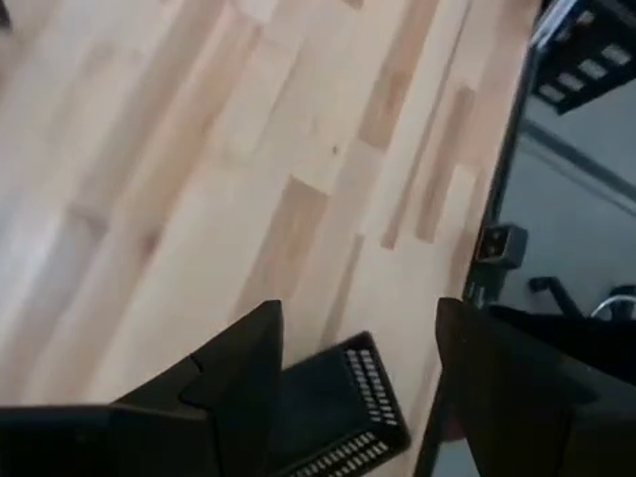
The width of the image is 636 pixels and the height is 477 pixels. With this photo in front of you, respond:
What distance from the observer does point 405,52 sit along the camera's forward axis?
52.7cm

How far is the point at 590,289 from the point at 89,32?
178.6cm

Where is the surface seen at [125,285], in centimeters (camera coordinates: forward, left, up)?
(39.2, 17.1, -4.2)

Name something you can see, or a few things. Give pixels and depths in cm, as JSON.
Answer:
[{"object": "basket", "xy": [335, 410], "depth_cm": 42.9}]

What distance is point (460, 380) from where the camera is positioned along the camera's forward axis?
9.2cm

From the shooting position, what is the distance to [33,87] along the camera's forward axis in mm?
394

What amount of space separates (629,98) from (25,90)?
2.243 m

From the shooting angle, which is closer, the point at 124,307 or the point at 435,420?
the point at 124,307

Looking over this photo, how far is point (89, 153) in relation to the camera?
40.0 cm

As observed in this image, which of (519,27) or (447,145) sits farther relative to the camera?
(519,27)

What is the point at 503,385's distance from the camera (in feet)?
0.245

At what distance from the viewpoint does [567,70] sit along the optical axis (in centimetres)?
72.8

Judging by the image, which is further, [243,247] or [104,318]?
[243,247]

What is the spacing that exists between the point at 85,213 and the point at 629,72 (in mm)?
804

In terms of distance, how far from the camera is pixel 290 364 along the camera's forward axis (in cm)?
42.6

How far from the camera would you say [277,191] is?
1.476 feet

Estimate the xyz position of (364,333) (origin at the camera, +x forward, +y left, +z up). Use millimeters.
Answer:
(427, -45, -92)

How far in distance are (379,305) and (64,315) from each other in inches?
11.60
